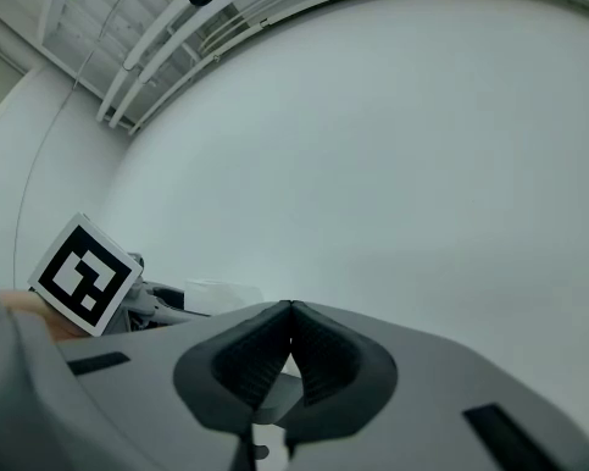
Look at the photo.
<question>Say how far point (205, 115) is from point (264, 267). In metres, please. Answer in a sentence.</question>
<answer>Point (205, 115) and point (264, 267) sit about 0.687m from each other.</answer>
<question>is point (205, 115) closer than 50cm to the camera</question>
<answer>No.</answer>
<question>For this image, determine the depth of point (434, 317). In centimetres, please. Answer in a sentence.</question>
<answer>From the lens, point (434, 317) is about 16.8cm away.</answer>
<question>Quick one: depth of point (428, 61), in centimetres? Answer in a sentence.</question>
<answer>The distance from the camera to point (428, 61) is 23.9cm.</answer>
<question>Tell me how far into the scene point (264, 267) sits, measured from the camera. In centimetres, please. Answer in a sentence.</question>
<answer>In camera coordinates, point (264, 267) has a depth of 28.2cm.</answer>
